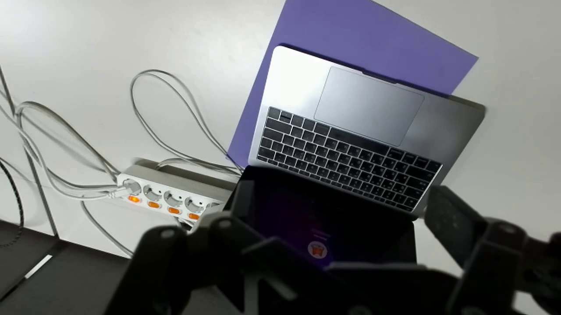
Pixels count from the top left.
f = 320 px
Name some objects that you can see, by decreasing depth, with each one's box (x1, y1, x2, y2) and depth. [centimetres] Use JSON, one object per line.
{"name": "white power cable", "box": [0, 91, 117, 192], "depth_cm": 68.8}
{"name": "white power cable", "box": [0, 106, 109, 200], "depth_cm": 66.3}
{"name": "white power strip", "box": [117, 165, 232, 222], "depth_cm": 60.8}
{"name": "silver laptop", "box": [249, 46, 484, 216], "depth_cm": 49.3}
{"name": "purple paper sheet", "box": [228, 0, 478, 167], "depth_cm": 42.8}

